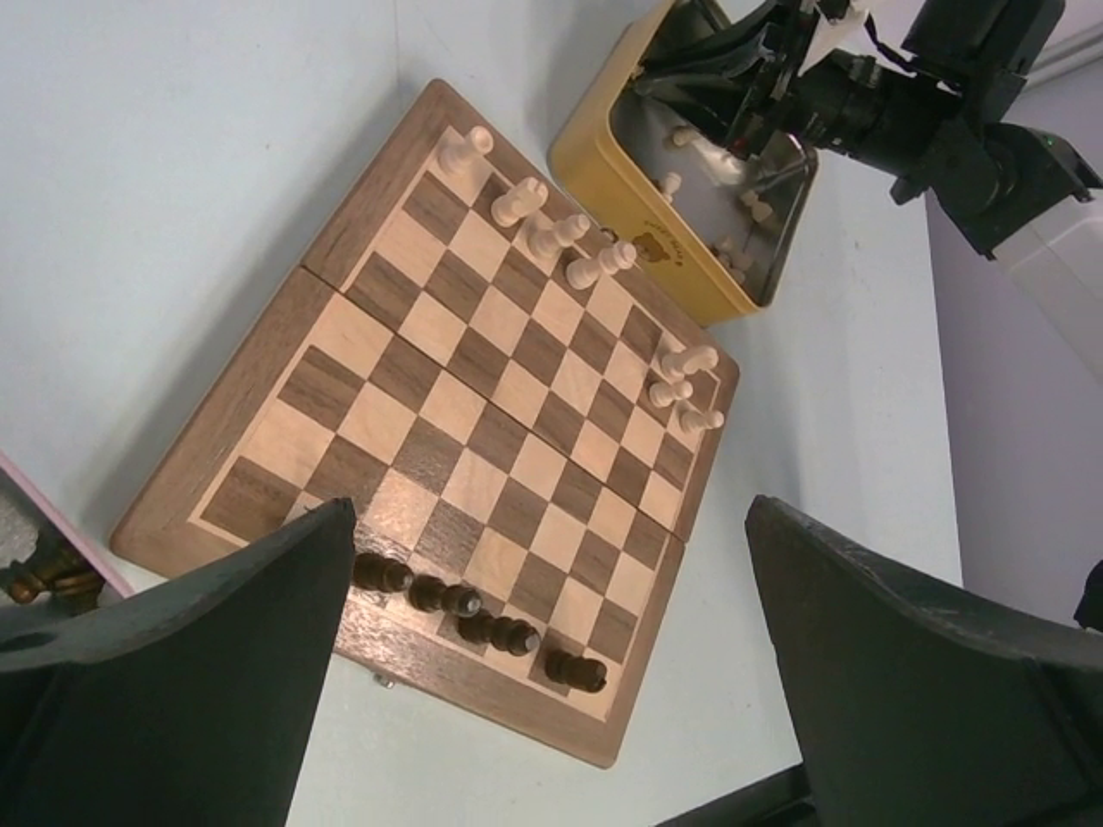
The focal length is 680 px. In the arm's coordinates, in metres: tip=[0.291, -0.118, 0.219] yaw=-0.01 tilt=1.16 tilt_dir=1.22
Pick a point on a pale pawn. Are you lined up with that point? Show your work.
Pale pawn: at (476, 145)
Where the gripper would land, going straight down: (285, 516)
Offset right in the picture ≈ 0.065 m
Offset up in the picture ≈ 0.182 m
Picture right, in the arm's axes = (cos(yaw), sin(yaw)) = (cos(-0.01), sin(-0.01)) = (1.000, -0.010)
Picture up, in the arm's axes = (-sin(yaw), cos(yaw)) = (0.010, 1.000)
Move = offset right · picture right + offset up · picture up = 0.065 · (1.000, -0.010) + 0.182 · (0.010, 1.000) = (0.067, 0.181) m
Goal = tip + move = (0.291, -0.118) + (0.067, 0.181) = (0.358, 0.063) m
Length of the move = √(0.067² + 0.181²) = 0.193 m
Lined up (within 0.02 m)? 0.193 ≥ 0.02, so no
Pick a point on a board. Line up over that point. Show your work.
Board: at (426, 374)
Where the gripper would land, going straight down: (285, 516)
Offset right in the picture ≈ 0.057 m
Offset up in the picture ≈ 0.070 m
Picture right, in the arm's axes = (cos(yaw), sin(yaw)) = (cos(-0.01), sin(-0.01)) = (1.000, -0.010)
Picture up, in the arm's axes = (-sin(yaw), cos(yaw)) = (0.010, 1.000)
Move = offset right · picture right + offset up · picture up = 0.057 · (1.000, -0.010) + 0.070 · (0.010, 1.000) = (0.058, 0.069) m
Goal = tip + move = (0.291, -0.118) + (0.058, 0.069) = (0.349, -0.049) m
Length of the move = √(0.058² + 0.069²) = 0.090 m
Lined up before moving (within 0.02 m)? 0.090 ≥ 0.02, so no
